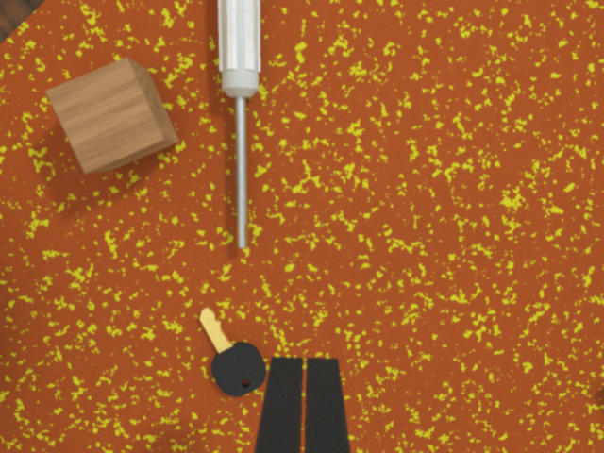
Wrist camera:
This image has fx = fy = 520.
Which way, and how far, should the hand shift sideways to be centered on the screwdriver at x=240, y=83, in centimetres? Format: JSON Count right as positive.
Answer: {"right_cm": -2.6}
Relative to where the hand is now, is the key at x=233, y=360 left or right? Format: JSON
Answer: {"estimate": "left"}
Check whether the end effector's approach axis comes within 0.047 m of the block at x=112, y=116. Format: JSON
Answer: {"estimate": false}
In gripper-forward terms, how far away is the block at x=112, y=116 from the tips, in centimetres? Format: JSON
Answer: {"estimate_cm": 4.5}
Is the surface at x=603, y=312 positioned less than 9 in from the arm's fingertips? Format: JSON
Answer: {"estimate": true}
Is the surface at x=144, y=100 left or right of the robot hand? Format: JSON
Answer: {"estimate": "left"}
